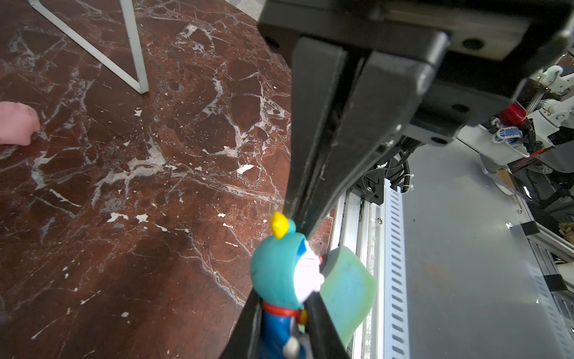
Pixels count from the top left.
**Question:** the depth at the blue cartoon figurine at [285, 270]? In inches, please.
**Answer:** Somewhere near 2.9 inches.

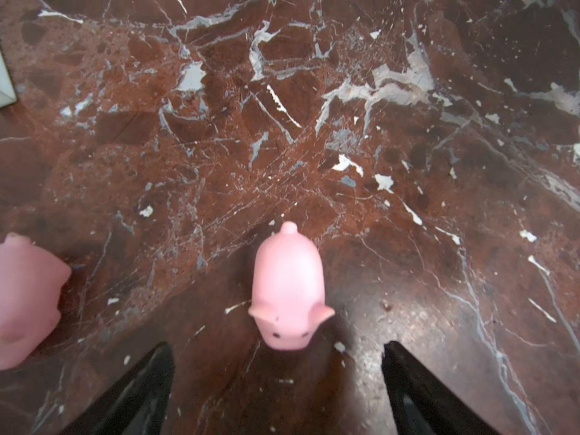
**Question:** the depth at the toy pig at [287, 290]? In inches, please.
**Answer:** Somewhere near 3.8 inches.

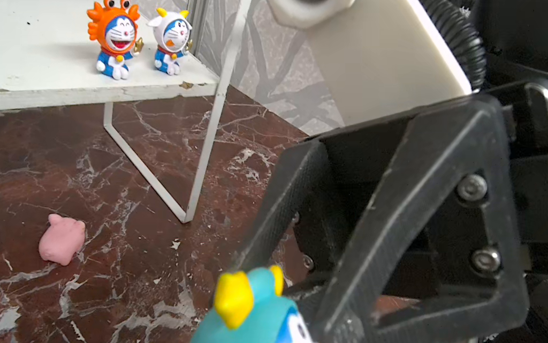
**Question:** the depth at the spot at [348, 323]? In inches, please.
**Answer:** Somewhere near 3.2 inches.

